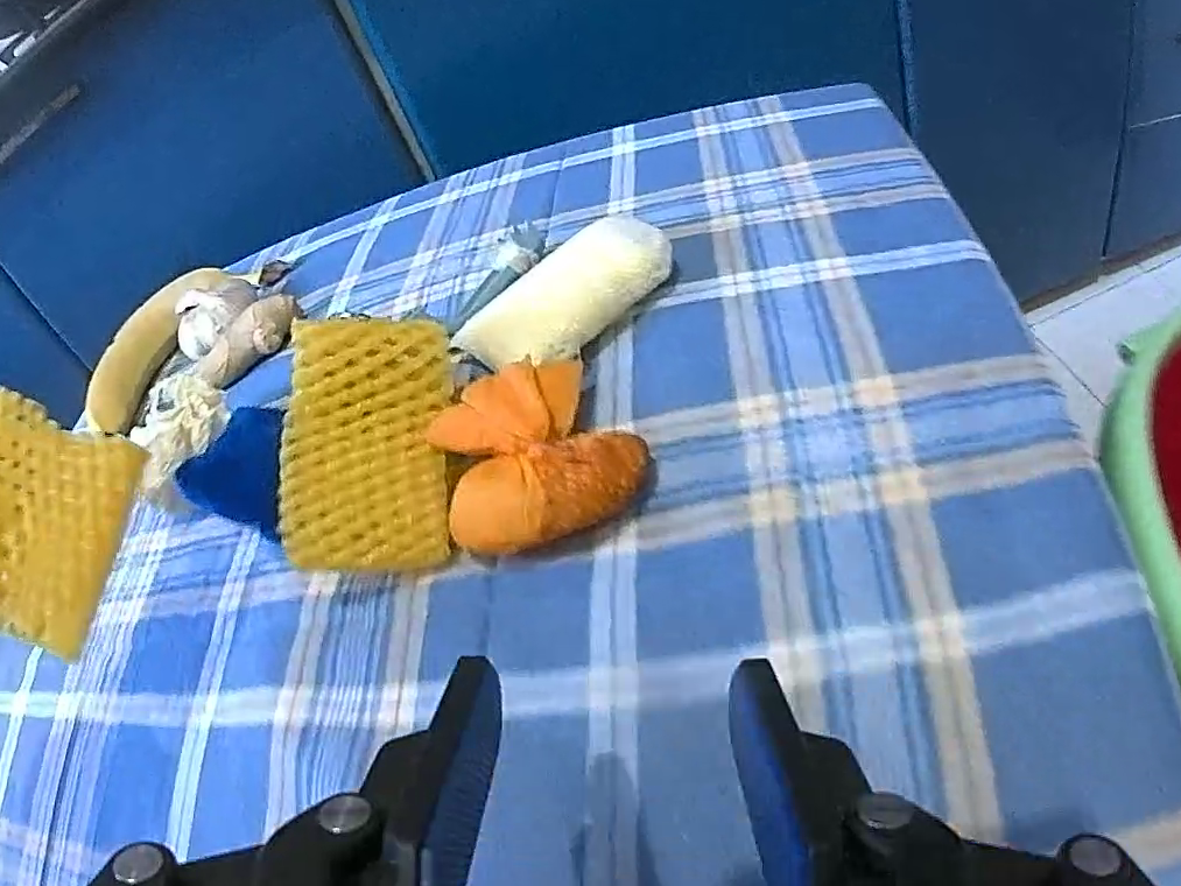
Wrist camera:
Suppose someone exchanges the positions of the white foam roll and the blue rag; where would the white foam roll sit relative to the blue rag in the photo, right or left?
Left
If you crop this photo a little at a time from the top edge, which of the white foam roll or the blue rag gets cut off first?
The white foam roll
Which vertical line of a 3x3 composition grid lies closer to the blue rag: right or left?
Left
